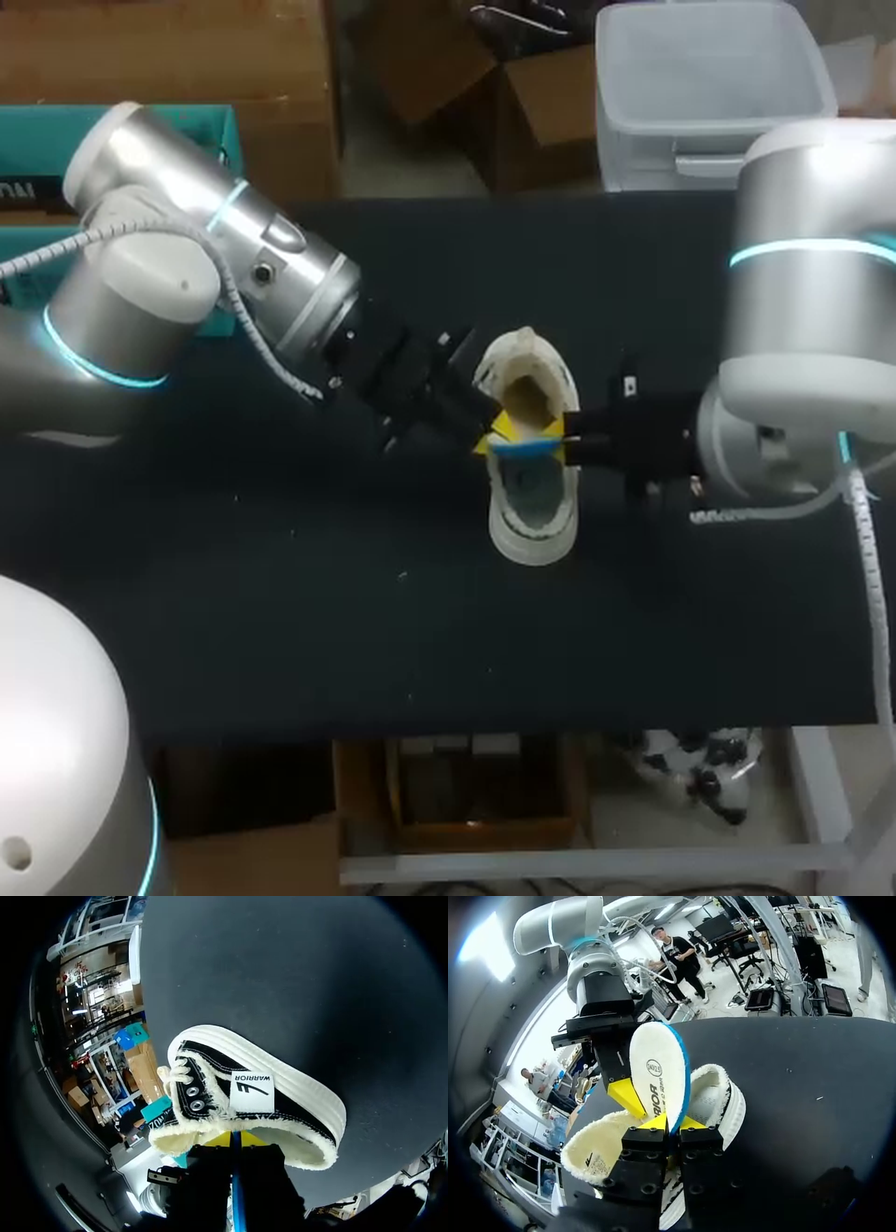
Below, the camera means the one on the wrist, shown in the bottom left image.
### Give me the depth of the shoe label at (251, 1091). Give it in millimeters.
Looks like 114 millimeters.

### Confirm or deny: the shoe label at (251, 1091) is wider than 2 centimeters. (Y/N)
Y

